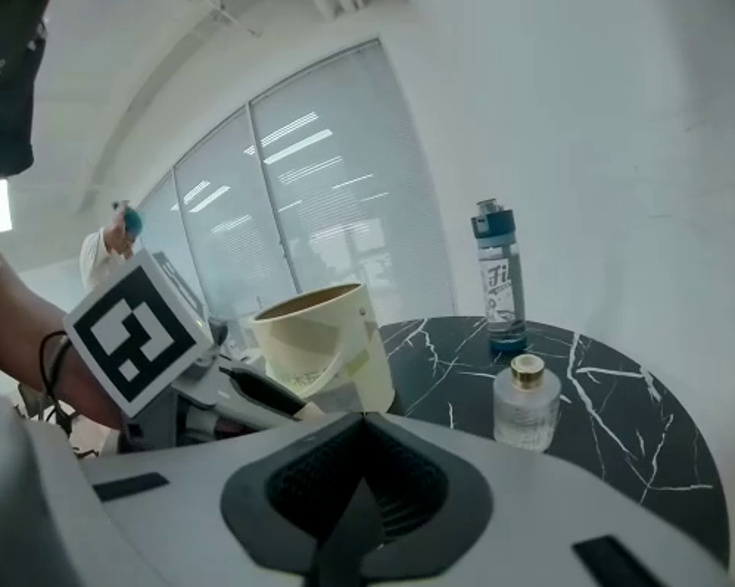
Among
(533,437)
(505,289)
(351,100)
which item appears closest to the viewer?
(533,437)

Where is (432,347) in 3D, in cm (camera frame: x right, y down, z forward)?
(13.7, 11.4, 45.0)

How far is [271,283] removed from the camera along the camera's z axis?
1.666 metres

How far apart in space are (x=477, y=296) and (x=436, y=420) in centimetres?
113.7

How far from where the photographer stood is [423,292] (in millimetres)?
1395

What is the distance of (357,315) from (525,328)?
304mm

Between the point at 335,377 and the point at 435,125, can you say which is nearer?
the point at 335,377

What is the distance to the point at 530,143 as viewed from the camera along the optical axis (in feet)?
3.012

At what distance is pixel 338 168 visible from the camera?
133.3 centimetres

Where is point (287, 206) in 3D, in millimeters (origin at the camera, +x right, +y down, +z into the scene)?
(-561, -618, 1480)

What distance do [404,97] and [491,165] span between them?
0.671 m

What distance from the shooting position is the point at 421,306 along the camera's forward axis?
142.2 cm

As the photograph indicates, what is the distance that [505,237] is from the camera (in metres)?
0.309

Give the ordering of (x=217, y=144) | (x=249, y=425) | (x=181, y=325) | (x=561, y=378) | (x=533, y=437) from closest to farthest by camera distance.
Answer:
(x=181, y=325), (x=249, y=425), (x=533, y=437), (x=561, y=378), (x=217, y=144)

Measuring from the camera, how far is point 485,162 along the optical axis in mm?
1036

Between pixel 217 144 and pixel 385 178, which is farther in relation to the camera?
pixel 217 144

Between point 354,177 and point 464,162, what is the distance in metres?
0.662

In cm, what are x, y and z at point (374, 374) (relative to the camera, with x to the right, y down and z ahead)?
(1.0, 10.9, 28.8)

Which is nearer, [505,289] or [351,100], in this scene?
[505,289]

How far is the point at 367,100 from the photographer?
1.173 metres

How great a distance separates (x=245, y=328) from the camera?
6.091 ft

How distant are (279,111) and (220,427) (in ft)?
6.356

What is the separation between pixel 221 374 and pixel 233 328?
2110 mm
